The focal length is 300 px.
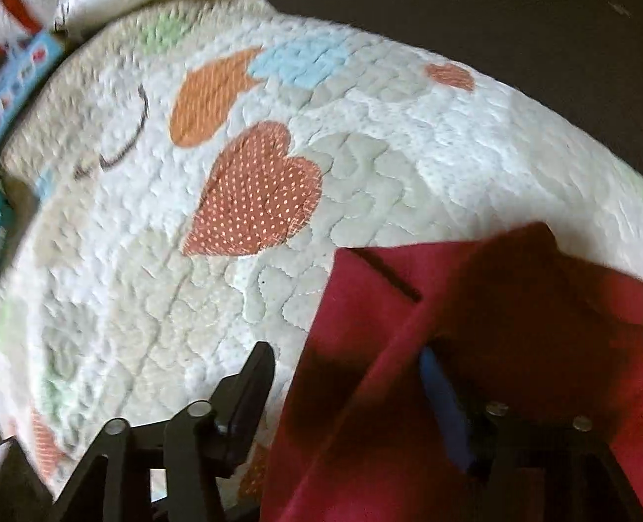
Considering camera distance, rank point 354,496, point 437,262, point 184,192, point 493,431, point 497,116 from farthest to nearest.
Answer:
point 184,192 → point 497,116 → point 437,262 → point 354,496 → point 493,431

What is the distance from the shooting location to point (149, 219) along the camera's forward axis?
0.20 meters

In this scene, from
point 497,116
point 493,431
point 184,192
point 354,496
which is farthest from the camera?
point 184,192

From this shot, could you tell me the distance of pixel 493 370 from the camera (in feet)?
0.32

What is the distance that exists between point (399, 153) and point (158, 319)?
17.9 cm

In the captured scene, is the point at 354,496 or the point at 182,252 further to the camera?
the point at 182,252

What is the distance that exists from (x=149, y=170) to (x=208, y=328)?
13.7 cm

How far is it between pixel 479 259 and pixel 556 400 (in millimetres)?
69

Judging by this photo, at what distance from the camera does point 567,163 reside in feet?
0.45

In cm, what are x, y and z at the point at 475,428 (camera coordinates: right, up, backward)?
(3.8, -4.2, -6.0)

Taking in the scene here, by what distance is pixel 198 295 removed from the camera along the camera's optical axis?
0.17m

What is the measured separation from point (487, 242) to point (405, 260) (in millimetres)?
37

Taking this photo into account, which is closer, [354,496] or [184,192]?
[354,496]

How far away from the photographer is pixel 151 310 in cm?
17.8

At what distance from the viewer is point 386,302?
0.13 metres

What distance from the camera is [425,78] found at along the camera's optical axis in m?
0.18

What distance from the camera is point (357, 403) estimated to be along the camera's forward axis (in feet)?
0.34

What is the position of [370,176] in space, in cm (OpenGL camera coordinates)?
(2.6, 4.6, -16.1)

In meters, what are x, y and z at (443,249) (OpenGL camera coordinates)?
(0.053, 0.005, -0.125)

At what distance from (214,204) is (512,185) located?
0.584 ft

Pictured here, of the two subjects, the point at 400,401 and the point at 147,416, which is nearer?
the point at 400,401

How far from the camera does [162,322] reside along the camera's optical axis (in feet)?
0.57

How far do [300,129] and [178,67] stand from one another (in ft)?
0.62
